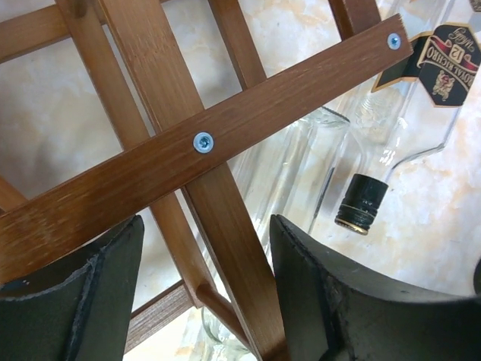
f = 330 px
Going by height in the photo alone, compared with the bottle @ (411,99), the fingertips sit lower.
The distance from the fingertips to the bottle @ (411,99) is 206 mm.
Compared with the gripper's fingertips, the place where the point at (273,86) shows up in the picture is higher.
